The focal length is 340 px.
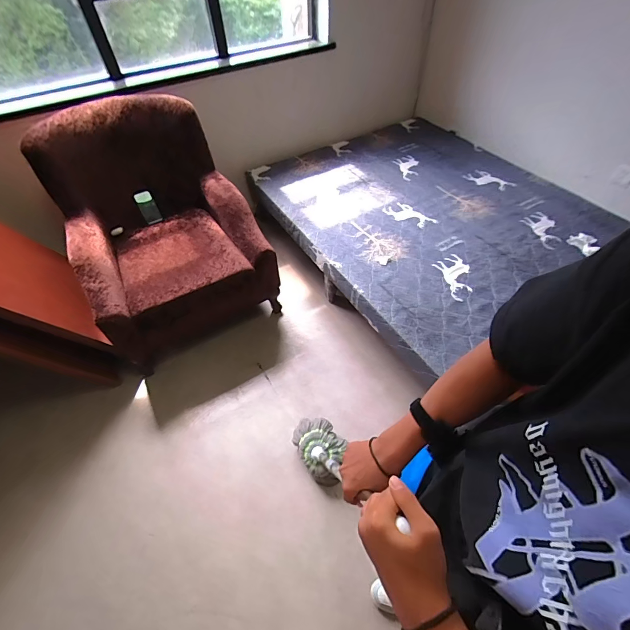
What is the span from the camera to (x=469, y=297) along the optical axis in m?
1.535

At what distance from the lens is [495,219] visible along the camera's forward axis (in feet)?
6.205

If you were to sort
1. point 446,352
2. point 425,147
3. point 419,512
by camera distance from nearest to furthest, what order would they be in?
point 419,512 → point 446,352 → point 425,147

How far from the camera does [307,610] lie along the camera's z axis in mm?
1139

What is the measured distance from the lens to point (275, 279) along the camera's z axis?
177.0 cm

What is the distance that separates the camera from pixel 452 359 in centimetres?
132.9

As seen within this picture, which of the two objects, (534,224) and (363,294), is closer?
(363,294)

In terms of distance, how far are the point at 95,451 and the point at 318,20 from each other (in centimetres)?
272.2

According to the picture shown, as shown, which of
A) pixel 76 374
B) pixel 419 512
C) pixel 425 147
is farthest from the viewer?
pixel 425 147

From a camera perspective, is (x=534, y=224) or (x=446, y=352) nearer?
(x=446, y=352)

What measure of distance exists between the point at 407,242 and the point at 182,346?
4.229ft

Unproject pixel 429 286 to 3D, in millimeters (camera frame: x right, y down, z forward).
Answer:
(531, -131, 1585)

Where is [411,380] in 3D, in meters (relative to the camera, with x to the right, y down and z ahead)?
(0.472, 0.319, 1.667)

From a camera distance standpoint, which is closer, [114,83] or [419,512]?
[419,512]

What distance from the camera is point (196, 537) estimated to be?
126.4 centimetres

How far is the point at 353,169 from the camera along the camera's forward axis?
90.35 inches

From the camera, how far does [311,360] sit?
68.20 inches

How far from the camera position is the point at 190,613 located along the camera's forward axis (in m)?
1.143

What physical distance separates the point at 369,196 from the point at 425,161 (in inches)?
21.64

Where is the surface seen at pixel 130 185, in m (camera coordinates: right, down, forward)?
(-0.925, -0.648, 1.710)

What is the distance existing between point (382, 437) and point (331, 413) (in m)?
1.111

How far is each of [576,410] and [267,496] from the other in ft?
4.228

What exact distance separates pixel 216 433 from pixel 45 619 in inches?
30.72
